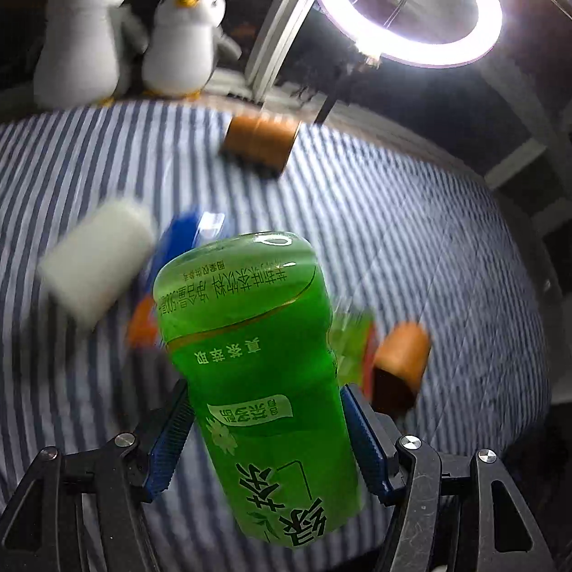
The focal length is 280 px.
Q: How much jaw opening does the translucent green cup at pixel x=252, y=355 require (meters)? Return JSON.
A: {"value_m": 0.06}
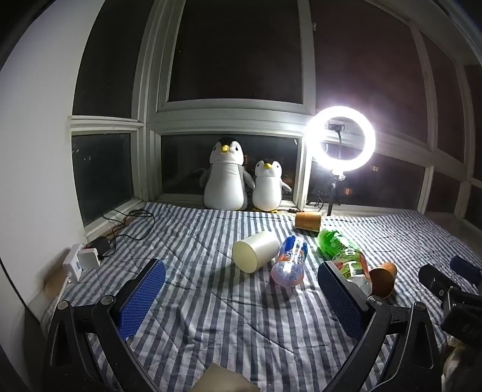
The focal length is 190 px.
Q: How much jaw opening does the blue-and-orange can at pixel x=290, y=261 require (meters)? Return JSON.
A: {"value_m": 0.06}
